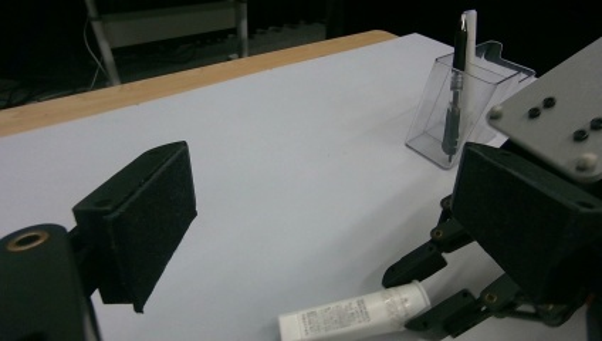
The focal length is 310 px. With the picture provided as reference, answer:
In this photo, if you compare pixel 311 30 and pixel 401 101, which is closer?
pixel 401 101

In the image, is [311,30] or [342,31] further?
[311,30]

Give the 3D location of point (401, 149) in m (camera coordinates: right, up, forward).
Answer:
(0.116, 0.024, 0.357)

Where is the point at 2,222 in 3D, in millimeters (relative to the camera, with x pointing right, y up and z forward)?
(-236, -41, 242)

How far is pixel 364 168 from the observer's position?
327mm

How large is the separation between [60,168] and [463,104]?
38.8 centimetres

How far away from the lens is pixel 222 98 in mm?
411

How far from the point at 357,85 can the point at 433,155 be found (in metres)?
0.19

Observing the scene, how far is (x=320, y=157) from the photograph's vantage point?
335mm

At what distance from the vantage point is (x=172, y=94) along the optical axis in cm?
43.5

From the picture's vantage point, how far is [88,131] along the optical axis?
337mm

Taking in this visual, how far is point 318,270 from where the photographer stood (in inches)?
9.18

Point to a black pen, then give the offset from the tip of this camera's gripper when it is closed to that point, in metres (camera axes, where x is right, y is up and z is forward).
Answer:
(455, 78), offset (0.133, 0.087, 0.173)

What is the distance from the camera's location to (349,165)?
32.8 cm

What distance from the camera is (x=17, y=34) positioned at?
140.5cm

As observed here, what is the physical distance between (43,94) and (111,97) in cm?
158.4

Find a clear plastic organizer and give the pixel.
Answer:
(473,98)

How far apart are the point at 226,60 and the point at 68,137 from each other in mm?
1875

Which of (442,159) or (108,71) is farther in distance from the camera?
(108,71)

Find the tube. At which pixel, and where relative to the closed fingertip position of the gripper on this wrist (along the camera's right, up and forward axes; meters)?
(355, 316), offset (0.023, -0.085, 0.073)
